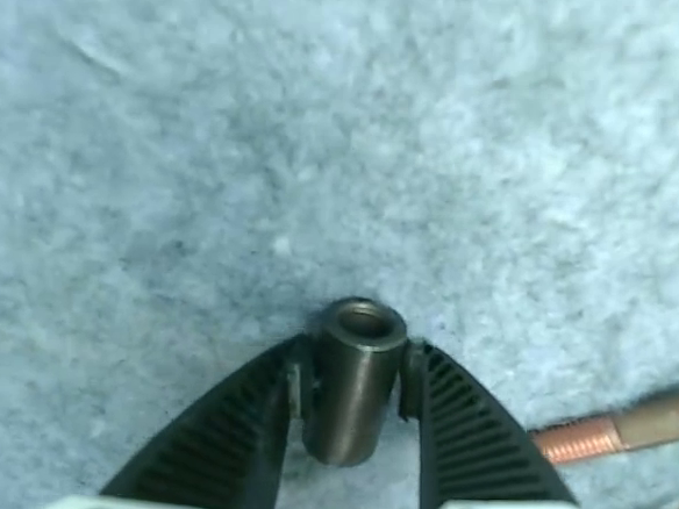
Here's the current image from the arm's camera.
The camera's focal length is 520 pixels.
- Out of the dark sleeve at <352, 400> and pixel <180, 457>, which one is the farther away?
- The dark sleeve at <352, 400>
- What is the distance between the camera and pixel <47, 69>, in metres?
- 0.094 metres
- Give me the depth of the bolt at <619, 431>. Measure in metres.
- 0.118 metres
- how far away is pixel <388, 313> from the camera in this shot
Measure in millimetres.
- 113 millimetres
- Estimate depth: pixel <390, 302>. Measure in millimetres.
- 113 millimetres
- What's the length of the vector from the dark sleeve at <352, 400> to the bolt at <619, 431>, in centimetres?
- 6.2 centimetres
